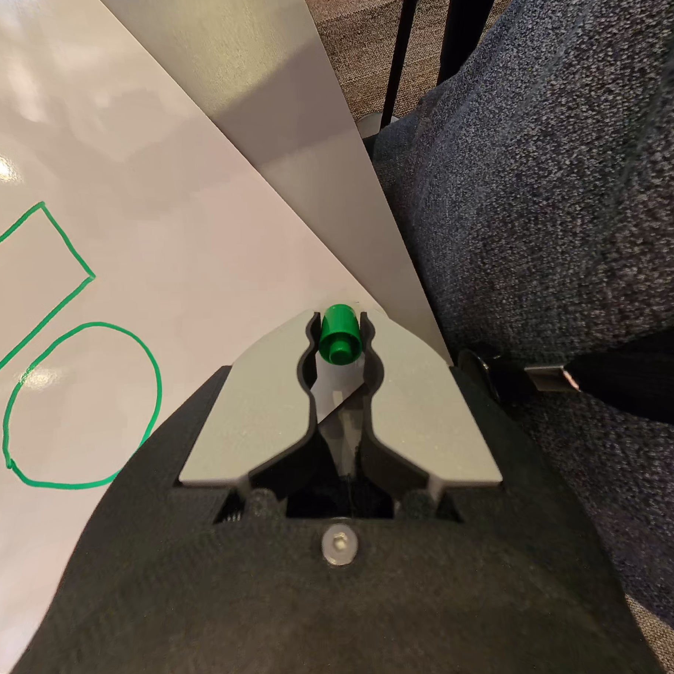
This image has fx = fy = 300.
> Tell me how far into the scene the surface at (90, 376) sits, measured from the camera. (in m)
0.143 m from the camera.
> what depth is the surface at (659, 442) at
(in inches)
Close to 3.2 in.
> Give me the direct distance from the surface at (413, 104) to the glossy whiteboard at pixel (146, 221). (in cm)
roughly 118.8 cm
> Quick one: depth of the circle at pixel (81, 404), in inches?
Depth: 5.5 in.
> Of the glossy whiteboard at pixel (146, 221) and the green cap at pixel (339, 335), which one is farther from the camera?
The glossy whiteboard is the farther one.
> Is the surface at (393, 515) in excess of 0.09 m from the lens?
yes
